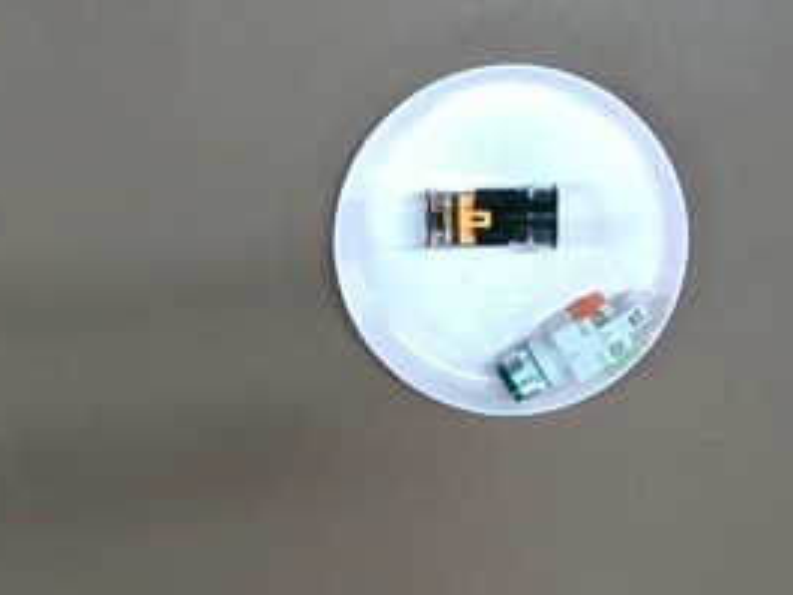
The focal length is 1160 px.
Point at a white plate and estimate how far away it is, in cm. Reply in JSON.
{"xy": [438, 312], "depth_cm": 62.8}
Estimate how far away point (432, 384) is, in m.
0.62
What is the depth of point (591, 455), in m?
0.64
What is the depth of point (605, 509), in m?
0.64
